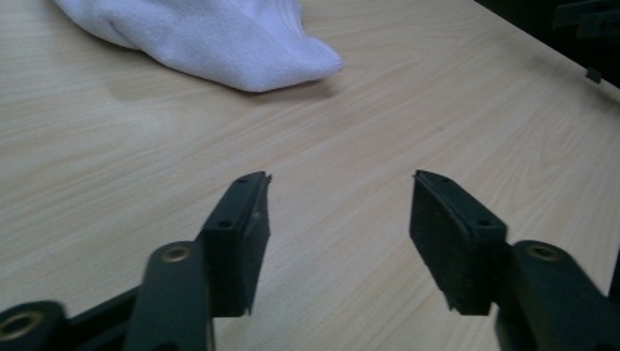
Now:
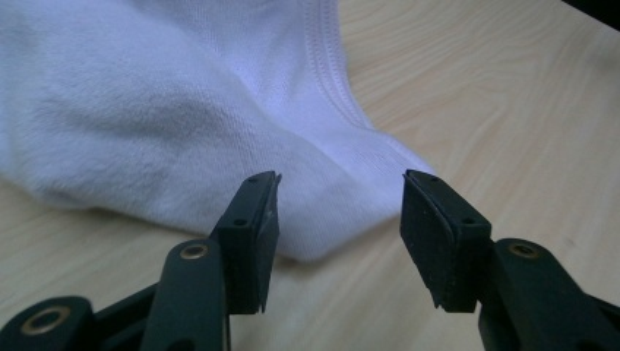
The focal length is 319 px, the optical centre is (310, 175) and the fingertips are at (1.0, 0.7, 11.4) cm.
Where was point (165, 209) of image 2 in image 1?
[169, 52]
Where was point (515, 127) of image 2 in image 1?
[423, 70]
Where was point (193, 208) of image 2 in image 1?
[186, 51]
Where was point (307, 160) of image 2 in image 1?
[258, 33]
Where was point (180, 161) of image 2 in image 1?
[181, 24]
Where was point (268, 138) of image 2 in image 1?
[235, 13]
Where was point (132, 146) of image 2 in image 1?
[154, 7]
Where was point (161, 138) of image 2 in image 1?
[171, 7]
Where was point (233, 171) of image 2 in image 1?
[211, 30]
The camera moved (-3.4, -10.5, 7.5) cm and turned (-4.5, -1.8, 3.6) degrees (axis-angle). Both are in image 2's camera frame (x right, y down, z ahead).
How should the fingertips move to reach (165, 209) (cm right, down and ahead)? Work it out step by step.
Match in image 1: (169, 52)
Lens distortion: small
Without the rotation = (169, 52) rotated by (4.5, 1.8, -3.6) degrees = (168, 33)
Disparity in y = 33 - 209 = -176 px
Pixels from centre = 33 - 175 = -142 px
Depth = (focal length * move down - pixels from centre * move ahead) / disparity = (319 * (-10.5) - (-142) * 7.5) / (-176) = (-3349.5 - (-1065)) / (-176) = -2284.5 / (-176) = 13.0 cm
Right of the camera = (x - centre x) * depth / focal length = (165 - 310) * 13.0 / 319 = -5.9 cm
Down from the camera = (y - centre y) * depth / focal length = (209 - 175) * 13.0 / 319 = 1.4 cm
From the fingertips = (right, down, depth) - fingertips = (-5.9, 1.4, 13.0) - (1.0, 0.7, 11.4) = (-6.9, 0.7, 1.6) cm
Is that point where the fingertips would close? no
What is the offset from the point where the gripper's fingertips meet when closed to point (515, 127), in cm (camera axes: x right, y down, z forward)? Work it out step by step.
Match in image 1: (423, 70)
Lens distortion: small
Without the rotation = (423, 70) rotated by (4.5, 1.8, -3.6) degrees = (430, 32)
Disparity in y = 32 - 127 = -95 px
Pixels from centre = 32 - 175 = -143 px
Depth = (focal length * move down - pixels from centre * move ahead) / disparity = (319 * (-10.5) - (-143) * 7.5) / (-95) = (-3349.5 - (-1072.5)) / (-95) = -2277 / (-95) = 24.0 cm
Right of the camera: about 15.6 cm
Down from the camera: about -3.6 cm
From the fingertips = (right, down, depth) - fingertips = (15.6, -3.6, 24.0) - (1.0, 0.7, 11.4) = (14.6, -4.3, 12.6) cm
Is that point where the fingertips would close? no
